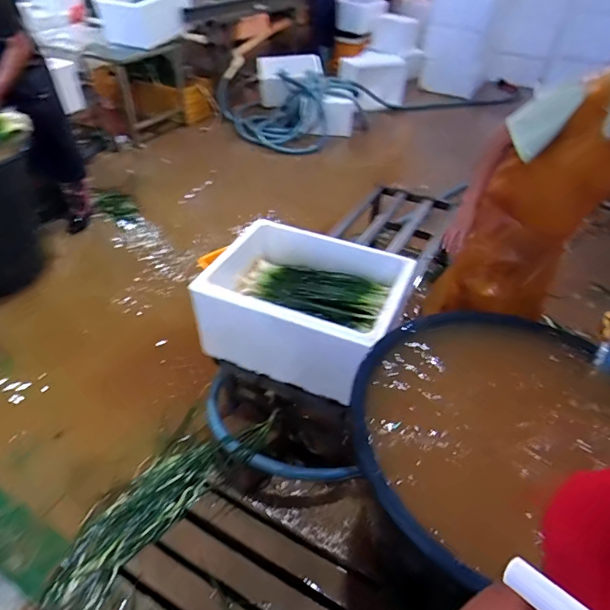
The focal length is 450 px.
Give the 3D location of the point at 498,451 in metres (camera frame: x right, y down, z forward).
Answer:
(0.409, 0.310, 0.947)

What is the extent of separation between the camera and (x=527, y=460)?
919 millimetres

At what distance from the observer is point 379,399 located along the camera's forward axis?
1.071 meters

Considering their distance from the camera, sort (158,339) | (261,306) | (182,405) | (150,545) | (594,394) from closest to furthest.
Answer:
(594,394) → (261,306) → (150,545) → (182,405) → (158,339)

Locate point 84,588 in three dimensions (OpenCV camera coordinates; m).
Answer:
(-0.651, 0.839, 1.324)

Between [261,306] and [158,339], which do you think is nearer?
[261,306]

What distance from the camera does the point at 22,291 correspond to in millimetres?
2089

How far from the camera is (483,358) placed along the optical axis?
1.122m

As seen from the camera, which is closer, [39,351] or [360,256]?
[360,256]

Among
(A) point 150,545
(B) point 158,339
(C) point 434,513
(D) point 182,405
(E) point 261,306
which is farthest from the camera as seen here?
(B) point 158,339

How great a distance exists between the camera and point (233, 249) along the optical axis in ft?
5.174

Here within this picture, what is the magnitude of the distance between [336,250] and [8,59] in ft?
6.455

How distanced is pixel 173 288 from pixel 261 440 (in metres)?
0.955

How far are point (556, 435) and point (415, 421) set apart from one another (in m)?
0.295

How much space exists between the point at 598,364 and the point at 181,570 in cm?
131.8

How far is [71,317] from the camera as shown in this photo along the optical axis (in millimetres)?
2029

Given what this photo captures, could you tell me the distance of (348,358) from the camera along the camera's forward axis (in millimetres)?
1228

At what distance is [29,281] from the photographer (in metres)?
2.126

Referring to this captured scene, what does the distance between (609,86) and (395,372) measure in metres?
0.712

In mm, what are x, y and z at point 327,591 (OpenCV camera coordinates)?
(68, 874, 1365)

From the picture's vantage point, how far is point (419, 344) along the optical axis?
1161 millimetres

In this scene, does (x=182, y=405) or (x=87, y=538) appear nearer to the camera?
(x=87, y=538)

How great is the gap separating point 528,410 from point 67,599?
1387mm
